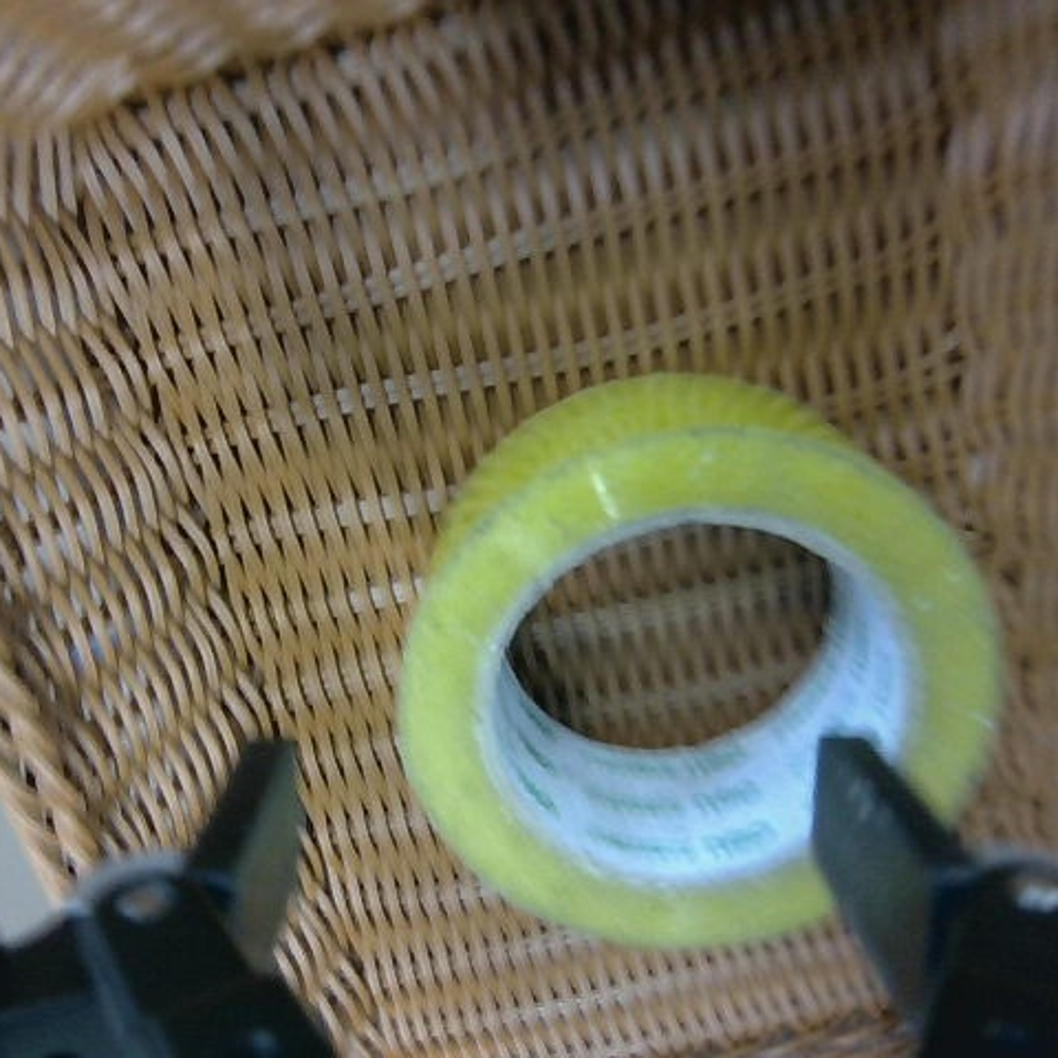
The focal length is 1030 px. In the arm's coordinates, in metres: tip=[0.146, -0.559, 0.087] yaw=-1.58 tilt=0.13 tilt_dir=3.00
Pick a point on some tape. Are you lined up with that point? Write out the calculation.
Tape: at (638, 847)
Where the gripper would land: (545, 571)
Offset right in the image: about 0.018 m
Offset up in the image: about -0.047 m
Image right, in the arm's axes = (cos(yaw), sin(yaw)) = (cos(-1.58), sin(-1.58)) = (-0.009, -1.000)
Image up, in the arm's axes = (-sin(yaw), cos(yaw)) = (1.000, -0.009)
Move = offset right * image right + offset up * image up = 0.018 * (-0.009, -1.000) + (-0.047) * (1.000, -0.009) = (-0.047, -0.018) m
Goal = tip + move = (0.146, -0.559) + (-0.047, -0.018) = (0.099, -0.577) m
Length of the move = sqrt((-0.047)^2 + (-0.018)^2) = 0.050 m
Lined up (within 0.02 m)? 0.050 >= 0.02, so no
